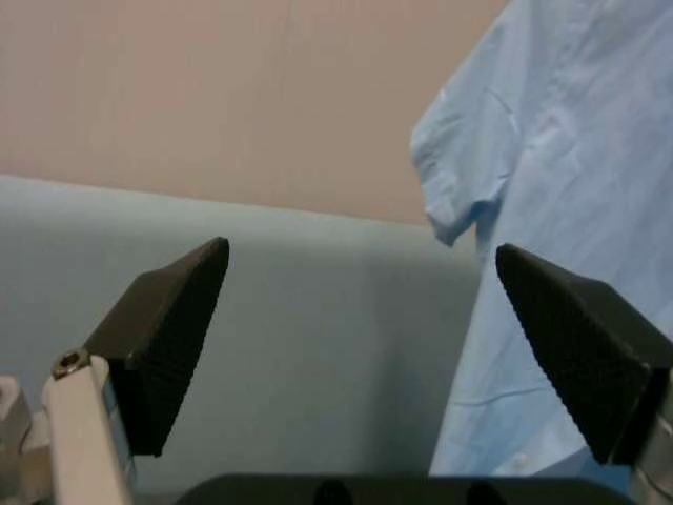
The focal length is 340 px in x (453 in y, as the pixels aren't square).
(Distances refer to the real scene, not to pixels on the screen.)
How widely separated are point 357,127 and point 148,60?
15.71 inches

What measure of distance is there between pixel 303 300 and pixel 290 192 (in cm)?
18.1

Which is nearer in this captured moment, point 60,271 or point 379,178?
point 60,271

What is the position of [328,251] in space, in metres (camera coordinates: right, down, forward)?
(-0.009, -0.004, 0.637)

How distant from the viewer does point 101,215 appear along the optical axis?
21.58 inches

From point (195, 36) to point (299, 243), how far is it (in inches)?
13.23

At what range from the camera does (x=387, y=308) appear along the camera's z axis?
68.1cm

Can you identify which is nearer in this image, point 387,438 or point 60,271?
point 60,271

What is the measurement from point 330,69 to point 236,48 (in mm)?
181

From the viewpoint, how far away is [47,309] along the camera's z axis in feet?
1.798

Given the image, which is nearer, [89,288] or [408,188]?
[89,288]

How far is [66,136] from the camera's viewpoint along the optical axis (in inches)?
23.79

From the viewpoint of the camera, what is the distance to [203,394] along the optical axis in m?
0.645

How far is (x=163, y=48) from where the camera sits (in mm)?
600

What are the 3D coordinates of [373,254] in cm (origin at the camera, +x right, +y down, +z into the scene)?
(7.8, -0.1, 66.0)

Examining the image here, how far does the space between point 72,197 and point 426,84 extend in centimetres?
67.2

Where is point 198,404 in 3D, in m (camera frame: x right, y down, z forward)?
(-0.259, 0.216, 0.648)

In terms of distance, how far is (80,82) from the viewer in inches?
23.11

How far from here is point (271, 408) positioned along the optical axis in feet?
2.244

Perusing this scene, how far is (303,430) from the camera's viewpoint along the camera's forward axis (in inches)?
27.89

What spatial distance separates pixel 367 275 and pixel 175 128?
1.384 feet
